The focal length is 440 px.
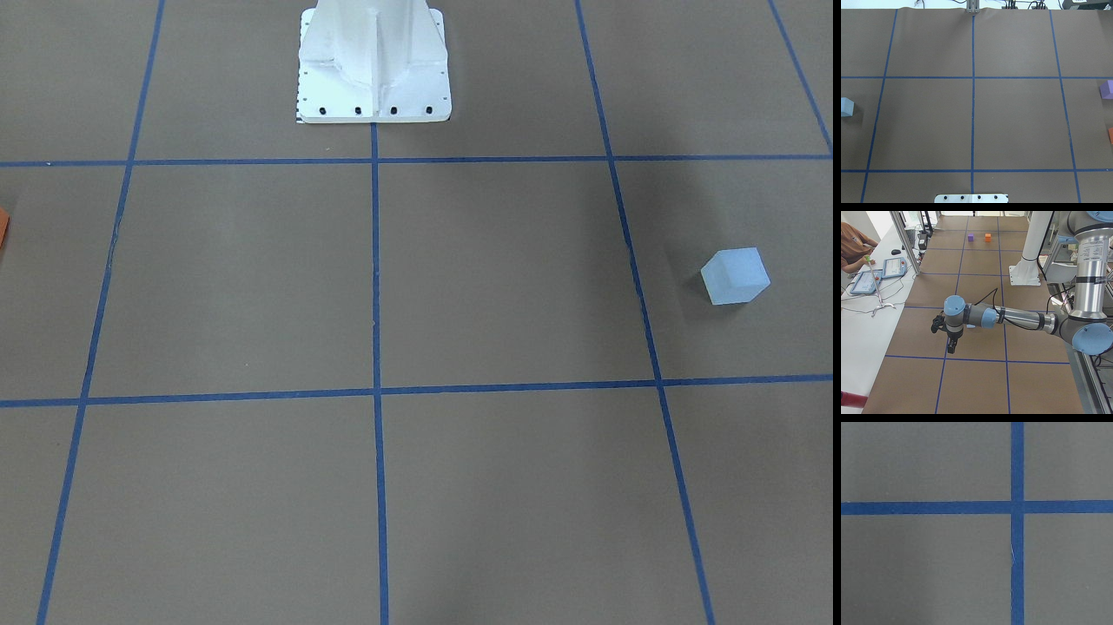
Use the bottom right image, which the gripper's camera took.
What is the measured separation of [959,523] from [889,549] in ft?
0.194

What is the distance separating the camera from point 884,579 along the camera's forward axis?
0.339 meters

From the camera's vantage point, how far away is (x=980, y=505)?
0.345 m

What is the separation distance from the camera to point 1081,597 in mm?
345

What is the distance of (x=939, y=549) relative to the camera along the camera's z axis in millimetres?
342

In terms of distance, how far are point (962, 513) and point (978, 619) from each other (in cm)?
8.4

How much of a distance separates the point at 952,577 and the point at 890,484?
0.089 metres

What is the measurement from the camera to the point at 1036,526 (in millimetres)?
346

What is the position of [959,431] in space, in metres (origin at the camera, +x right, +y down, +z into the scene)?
(-0.014, -0.073, 0.347)

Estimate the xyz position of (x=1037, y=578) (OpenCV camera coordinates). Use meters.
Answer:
(0.047, 0.043, 0.344)

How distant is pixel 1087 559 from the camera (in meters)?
0.347

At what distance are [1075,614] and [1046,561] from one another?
0.153ft

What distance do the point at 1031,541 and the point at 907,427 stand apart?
134 mm

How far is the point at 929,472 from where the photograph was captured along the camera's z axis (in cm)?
34.4

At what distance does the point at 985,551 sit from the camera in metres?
0.343

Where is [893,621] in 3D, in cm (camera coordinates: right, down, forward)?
(-6.6, 7.8, 33.7)

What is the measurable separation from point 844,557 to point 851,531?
0.022 metres

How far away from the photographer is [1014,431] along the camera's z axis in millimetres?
349
